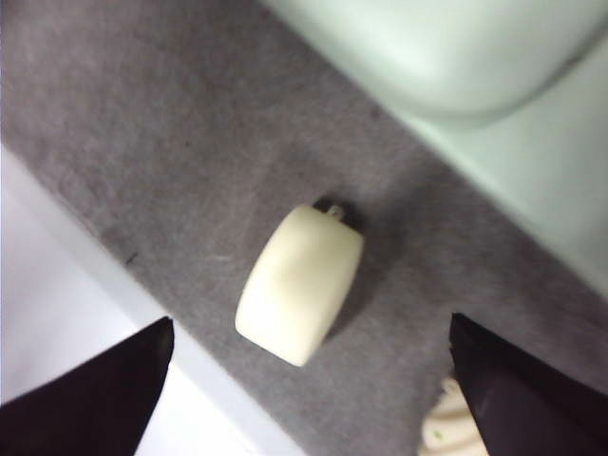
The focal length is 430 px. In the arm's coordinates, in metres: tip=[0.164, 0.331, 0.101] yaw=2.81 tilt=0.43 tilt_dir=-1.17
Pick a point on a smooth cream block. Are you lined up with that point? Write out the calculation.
Smooth cream block: at (302, 273)
Where the gripper would land: (343, 301)
Gap right in the image ≈ -0.015 m
Gap up in the image ≈ 0.011 m
Image right, in the arm's axes = (cos(yaw), sin(yaw)) = (cos(2.81), sin(2.81)) = (-0.946, 0.326)
Image up, in the arm's axes = (-sin(yaw), cos(yaw)) = (-0.326, -0.946)
Move = gap right · image right + gap up · image up = -0.015 · (-0.946, 0.326) + 0.011 · (-0.326, -0.946) = (0.011, -0.015) m
New position = tip + move = (0.164, 0.331) + (0.011, -0.015) = (0.175, 0.316) m
Length of the move = √(0.011² + (-0.015)²) = 0.019 m
Lined up (within 0.02 m)? 0.019 < 0.02, so yes
